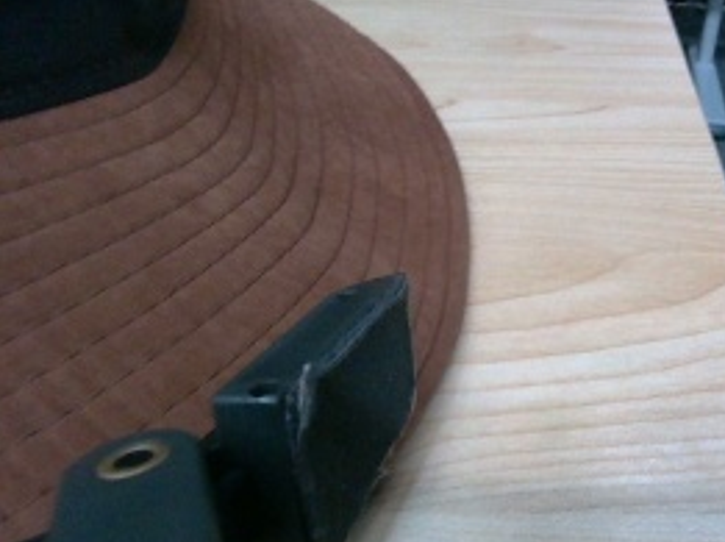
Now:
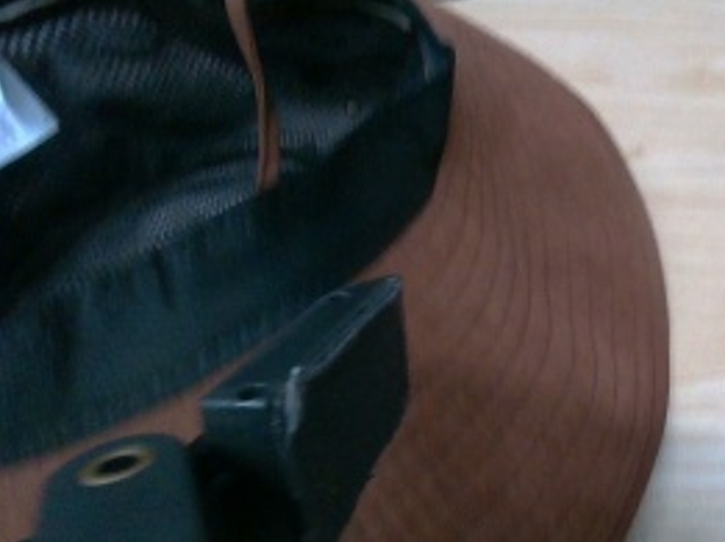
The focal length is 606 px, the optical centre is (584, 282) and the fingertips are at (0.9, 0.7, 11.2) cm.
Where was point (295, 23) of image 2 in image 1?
out of view
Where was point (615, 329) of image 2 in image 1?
[403, 252]
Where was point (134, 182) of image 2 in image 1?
out of view
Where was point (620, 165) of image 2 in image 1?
[426, 109]
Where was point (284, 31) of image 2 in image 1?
out of view
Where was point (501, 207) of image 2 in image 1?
[263, 124]
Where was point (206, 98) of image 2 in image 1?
out of view
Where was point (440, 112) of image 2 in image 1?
out of view
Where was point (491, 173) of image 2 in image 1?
[254, 93]
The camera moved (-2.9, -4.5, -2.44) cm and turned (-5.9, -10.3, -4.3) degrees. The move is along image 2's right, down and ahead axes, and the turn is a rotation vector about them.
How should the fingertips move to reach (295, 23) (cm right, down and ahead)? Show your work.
Match in image 1: out of view, so can't triangulate
Depth by eye ≈ 25.1 cm
Right of the camera = (x - centre x) * depth / focal length = (295 - 584) * 25.1 / 606 = -12.0 cm
Down from the camera = (y - centre y) * depth / focal length = (23 - 282) * 25.1 / 606 = -10.7 cm
From the fingertips = (right, down, depth) - fingertips = (-12.0, -10.7, 25.1) - (0.9, 0.7, 11.2) = (-12.9, -11.4, 13.9) cm
Between the fingers? no
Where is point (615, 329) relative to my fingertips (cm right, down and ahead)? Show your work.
Match in image 1: (403, 252)
Lens distortion: small
Corrected for the turn = (403, 252) rotated by (5.9, 10.3, 4.3) degrees = (520, 182)
Parallax in y = 182 - 329 = -147 px
Pixels from centre = 182 - 282 = -100 px
Depth = (focal length * move down - pixels from centre * move ahead) / parallax = (606 * (-4.5) - (-100) * (-2.44)) / (-147) = (-2727 - 244) / (-147) = -2971 / (-147) = 20.2 cm
Right of the camera = (x - centre x) * depth / focal length = (615 - 584) * 20.2 / 606 = 1.0 cm
Down from the camera = (y - centre y) * depth / focal length = (329 - 282) * 20.2 / 606 = 1.6 cm
From the fingertips = (right, down, depth) - fingertips = (1.0, 1.6, 20.2) - (0.9, 0.7, 11.2) = (0.1, 0.9, 9.0) cm
Between the fingers? no
